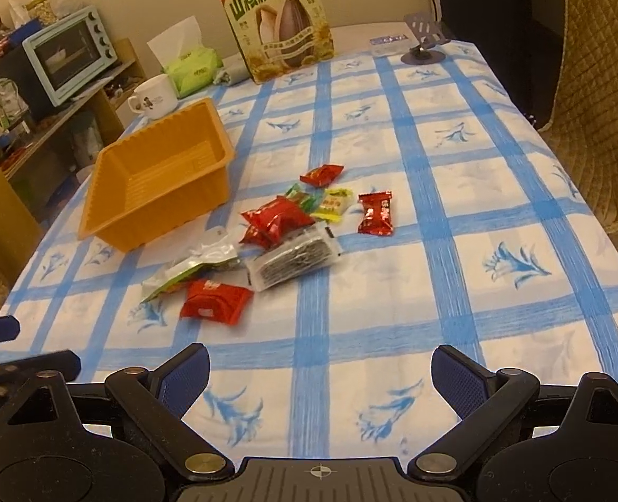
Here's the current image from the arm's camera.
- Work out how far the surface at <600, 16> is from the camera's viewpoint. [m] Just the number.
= 0.579
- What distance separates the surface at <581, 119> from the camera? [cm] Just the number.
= 78.6
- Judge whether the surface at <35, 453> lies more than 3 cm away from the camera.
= Yes
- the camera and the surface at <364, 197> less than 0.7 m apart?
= Yes
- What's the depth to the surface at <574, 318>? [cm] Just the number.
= 25.2
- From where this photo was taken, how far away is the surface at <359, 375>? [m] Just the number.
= 0.278
